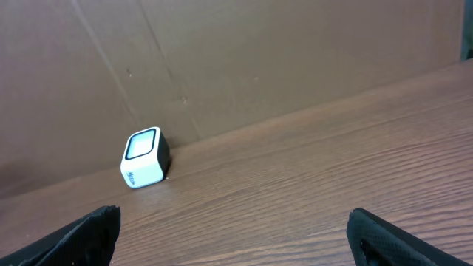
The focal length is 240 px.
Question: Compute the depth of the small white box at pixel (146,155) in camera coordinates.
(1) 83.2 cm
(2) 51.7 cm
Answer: (2) 51.7 cm

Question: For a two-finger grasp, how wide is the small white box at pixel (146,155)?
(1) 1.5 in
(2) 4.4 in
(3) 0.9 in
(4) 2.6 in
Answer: (2) 4.4 in

